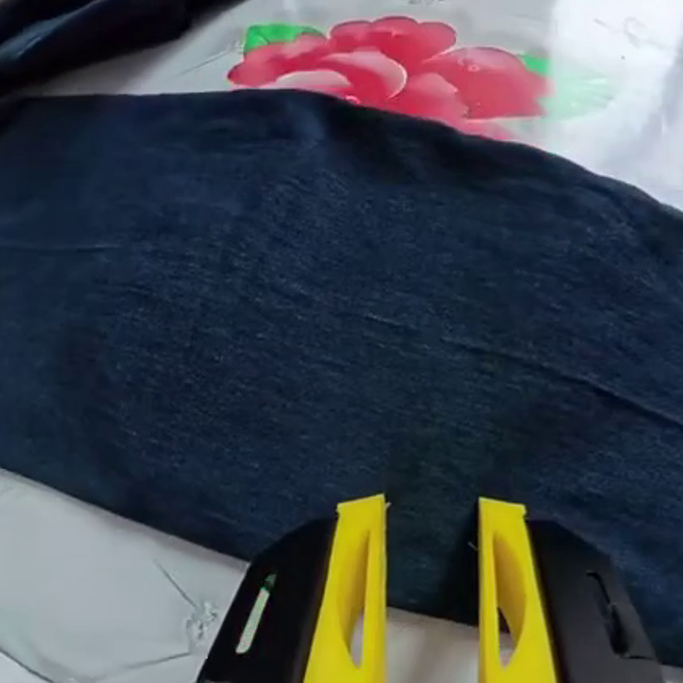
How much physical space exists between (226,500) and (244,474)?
0.013 meters

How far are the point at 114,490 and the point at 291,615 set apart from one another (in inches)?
5.58

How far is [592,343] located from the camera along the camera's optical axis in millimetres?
165

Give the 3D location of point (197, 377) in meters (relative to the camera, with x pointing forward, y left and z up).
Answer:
(0.186, 0.059, -0.012)

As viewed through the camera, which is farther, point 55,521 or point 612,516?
point 55,521

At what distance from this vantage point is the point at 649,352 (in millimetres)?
162

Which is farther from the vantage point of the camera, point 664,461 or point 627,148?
point 627,148

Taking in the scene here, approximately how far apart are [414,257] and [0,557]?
0.822ft

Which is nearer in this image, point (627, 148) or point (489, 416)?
point (489, 416)

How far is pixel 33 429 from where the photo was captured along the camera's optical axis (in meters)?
0.200

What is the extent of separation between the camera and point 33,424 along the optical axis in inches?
7.90

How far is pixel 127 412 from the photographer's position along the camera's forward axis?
188 mm

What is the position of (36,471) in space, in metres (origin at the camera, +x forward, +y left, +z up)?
(0.198, 0.153, -0.050)

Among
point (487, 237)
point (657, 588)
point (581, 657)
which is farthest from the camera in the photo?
point (487, 237)

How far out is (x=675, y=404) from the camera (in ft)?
0.498

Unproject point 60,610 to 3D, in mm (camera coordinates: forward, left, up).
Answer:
(177, 145, -116)

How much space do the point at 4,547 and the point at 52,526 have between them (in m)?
0.041

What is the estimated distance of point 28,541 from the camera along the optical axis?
19.1 centimetres

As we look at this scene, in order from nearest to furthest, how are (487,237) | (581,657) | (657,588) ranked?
(581,657), (657,588), (487,237)

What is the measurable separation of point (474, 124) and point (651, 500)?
200mm

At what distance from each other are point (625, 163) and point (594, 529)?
0.192m

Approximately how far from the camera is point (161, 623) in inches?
6.46

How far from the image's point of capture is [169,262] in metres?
0.205
